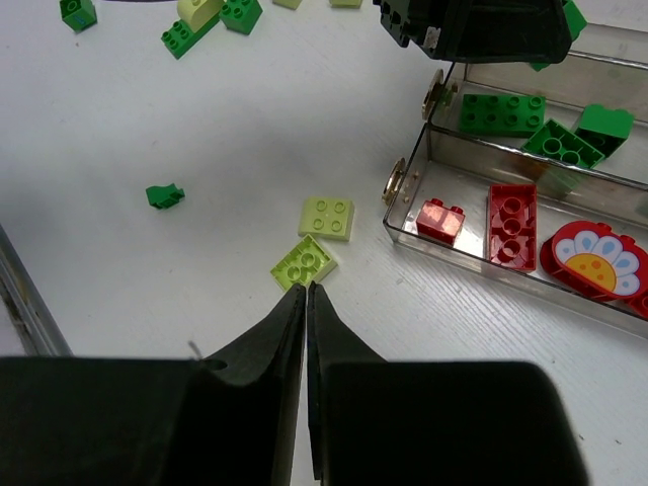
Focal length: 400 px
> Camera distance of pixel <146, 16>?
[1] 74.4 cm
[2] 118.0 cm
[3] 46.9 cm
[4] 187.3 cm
[3] 46.9 cm
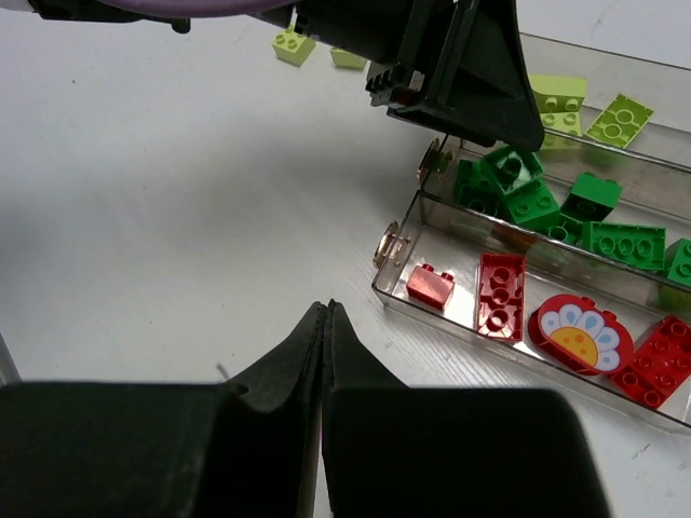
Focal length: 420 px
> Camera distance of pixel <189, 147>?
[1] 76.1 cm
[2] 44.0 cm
[2] 44.0 cm
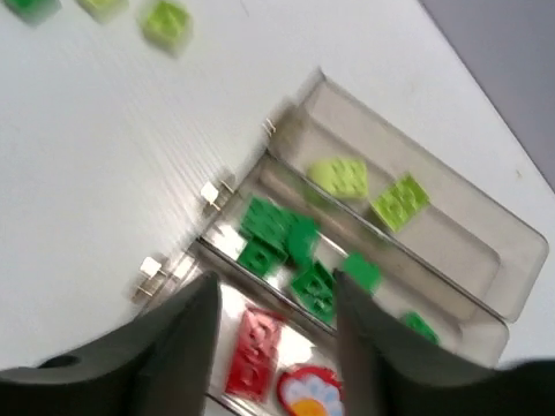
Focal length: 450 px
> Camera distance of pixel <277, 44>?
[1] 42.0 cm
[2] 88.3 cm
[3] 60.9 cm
[1] 42.0 cm
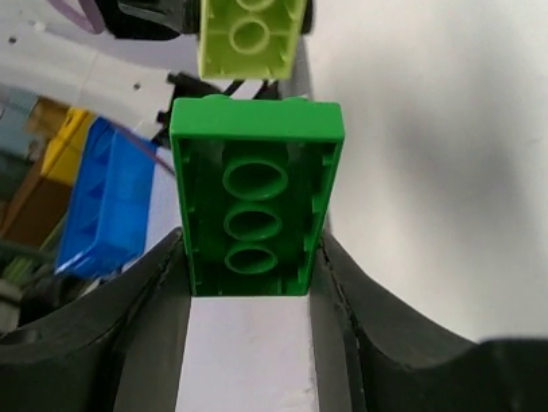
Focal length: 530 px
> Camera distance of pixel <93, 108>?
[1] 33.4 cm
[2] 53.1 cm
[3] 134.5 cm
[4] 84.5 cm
[2] 53.1 cm
